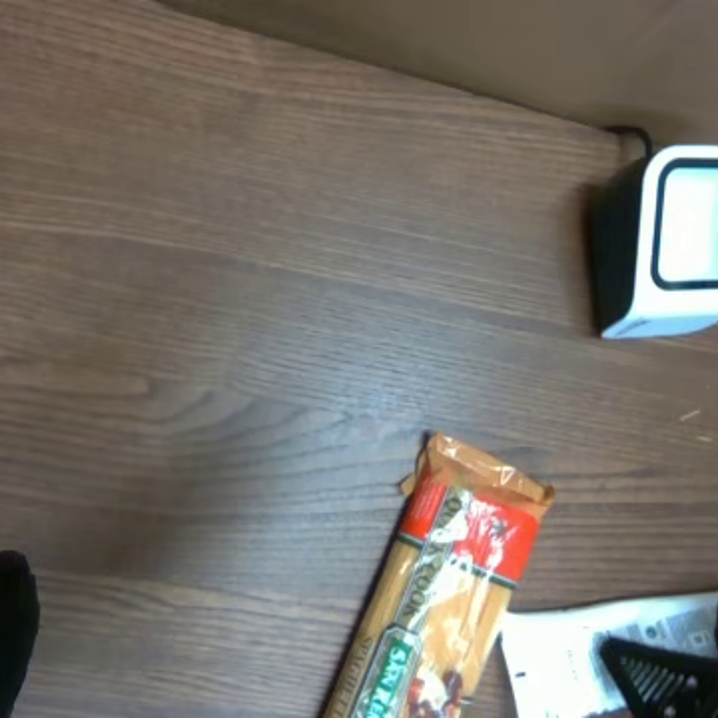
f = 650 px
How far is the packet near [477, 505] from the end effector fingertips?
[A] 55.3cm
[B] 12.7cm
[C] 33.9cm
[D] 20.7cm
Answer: [C]
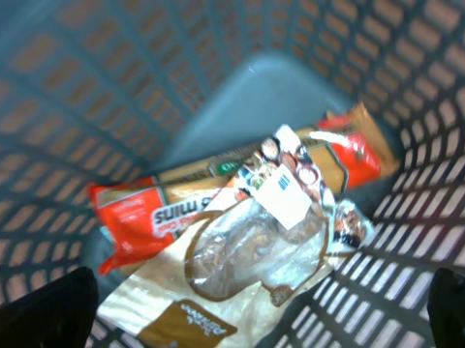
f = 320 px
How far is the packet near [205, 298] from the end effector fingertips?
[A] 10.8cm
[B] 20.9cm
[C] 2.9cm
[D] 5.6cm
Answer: [B]
